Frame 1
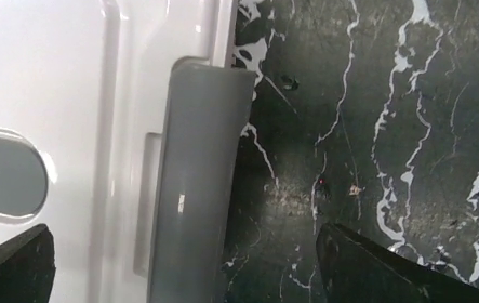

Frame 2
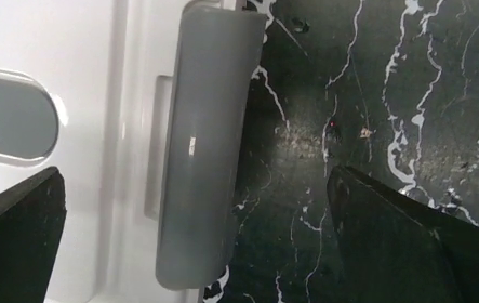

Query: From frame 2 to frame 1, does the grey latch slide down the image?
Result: yes
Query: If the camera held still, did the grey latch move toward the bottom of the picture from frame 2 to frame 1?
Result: yes
